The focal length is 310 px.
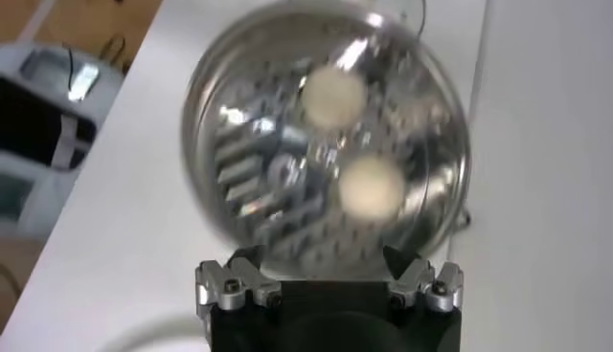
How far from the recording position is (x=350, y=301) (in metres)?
0.151

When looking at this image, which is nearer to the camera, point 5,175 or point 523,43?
point 523,43

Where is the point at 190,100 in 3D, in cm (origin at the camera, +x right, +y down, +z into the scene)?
(-11.0, -7.0, 28.8)

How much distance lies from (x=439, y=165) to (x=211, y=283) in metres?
0.297

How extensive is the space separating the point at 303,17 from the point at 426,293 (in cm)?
30.6

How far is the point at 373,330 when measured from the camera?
0.129 meters

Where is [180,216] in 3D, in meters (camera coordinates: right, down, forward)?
(-0.193, 0.058, 0.465)

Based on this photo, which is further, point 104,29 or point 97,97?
point 104,29

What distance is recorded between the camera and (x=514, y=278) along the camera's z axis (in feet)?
1.879

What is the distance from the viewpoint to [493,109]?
24.84 inches

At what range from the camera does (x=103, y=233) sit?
438mm

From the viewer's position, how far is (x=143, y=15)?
1260mm

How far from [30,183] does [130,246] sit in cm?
65.7

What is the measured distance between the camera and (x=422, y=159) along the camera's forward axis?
1.319 ft

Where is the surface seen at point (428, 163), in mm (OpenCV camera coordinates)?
(147, -18, 389)

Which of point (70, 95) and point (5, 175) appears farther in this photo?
point (70, 95)

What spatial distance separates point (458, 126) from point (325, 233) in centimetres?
19.1

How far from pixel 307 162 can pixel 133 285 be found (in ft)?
0.990

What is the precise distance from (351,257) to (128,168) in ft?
1.141

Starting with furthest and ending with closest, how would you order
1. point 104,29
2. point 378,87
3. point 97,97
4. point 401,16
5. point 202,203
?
point 104,29, point 97,97, point 401,16, point 378,87, point 202,203

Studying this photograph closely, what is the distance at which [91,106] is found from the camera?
0.943 meters

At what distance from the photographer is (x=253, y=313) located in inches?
5.60

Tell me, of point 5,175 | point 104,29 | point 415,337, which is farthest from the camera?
point 104,29
